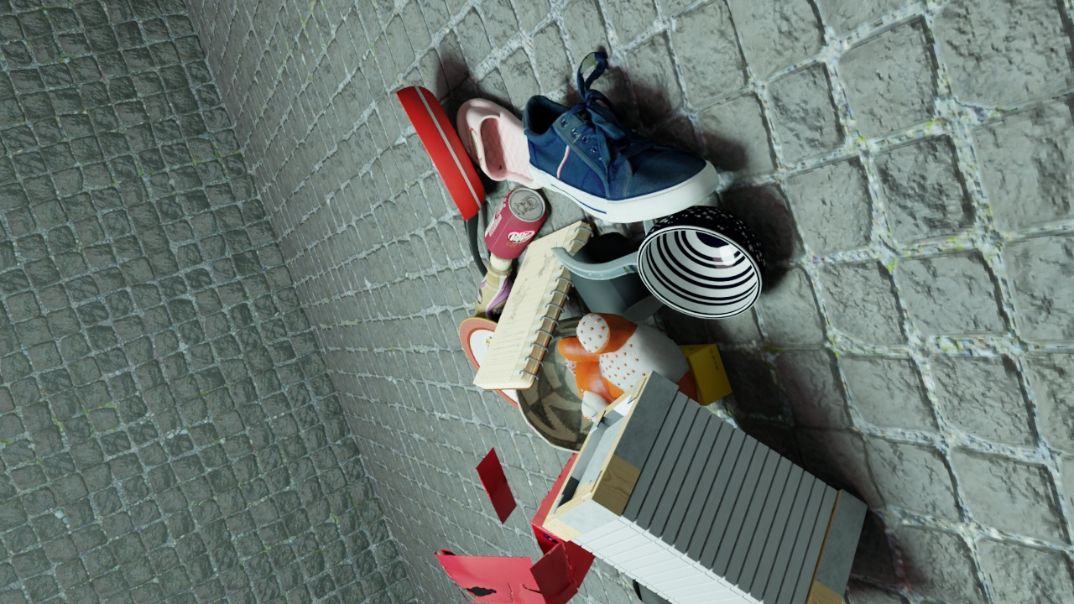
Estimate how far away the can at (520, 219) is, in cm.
108.0
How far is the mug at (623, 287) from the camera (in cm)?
88.5
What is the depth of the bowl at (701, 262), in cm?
74.6
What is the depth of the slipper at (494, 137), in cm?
105.1
